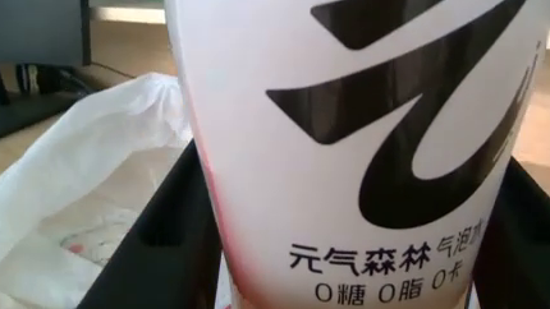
Operator: Do you have the bottle in sight? (yes/no)
Robot: Yes.
Operator: Camera-to-surface at 251,150 range?
Robot: 2.5 inches.
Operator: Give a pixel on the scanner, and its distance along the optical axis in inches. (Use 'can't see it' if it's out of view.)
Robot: can't see it
